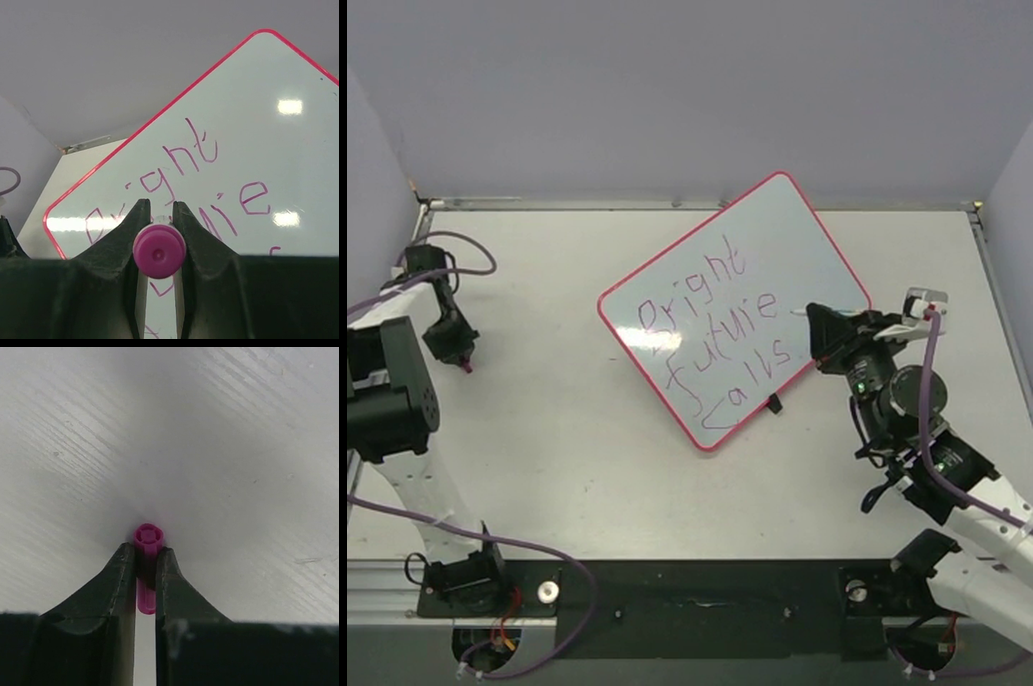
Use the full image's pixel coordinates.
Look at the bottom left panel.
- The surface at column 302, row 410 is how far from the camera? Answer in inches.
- That's 4.9 in.
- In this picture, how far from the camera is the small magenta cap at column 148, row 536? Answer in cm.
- Its depth is about 14.3 cm.
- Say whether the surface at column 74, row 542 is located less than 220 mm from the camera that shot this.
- Yes.
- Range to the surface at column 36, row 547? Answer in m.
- Approximately 0.152 m.
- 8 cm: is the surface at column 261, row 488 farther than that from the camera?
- Yes.
